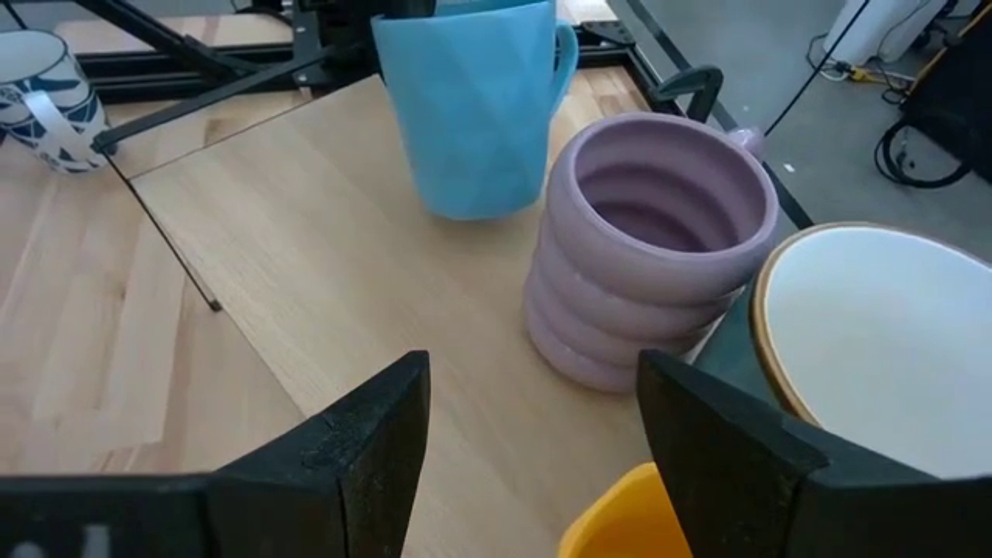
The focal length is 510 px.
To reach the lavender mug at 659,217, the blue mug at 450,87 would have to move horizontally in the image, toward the right.
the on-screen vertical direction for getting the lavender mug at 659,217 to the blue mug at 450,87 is up
